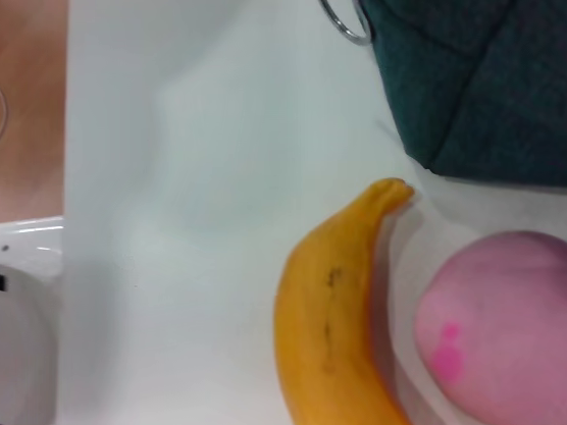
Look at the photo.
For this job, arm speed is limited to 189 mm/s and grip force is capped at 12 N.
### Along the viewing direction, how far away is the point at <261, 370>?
approx. 0.247 m

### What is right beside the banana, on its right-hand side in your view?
A rounded pink object is next to the banana.

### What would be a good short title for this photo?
Still life with ripe fruit

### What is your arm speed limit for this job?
189 mm/s

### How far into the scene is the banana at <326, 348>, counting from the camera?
approx. 0.207 m

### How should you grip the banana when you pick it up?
Gently, to avoid bruising it

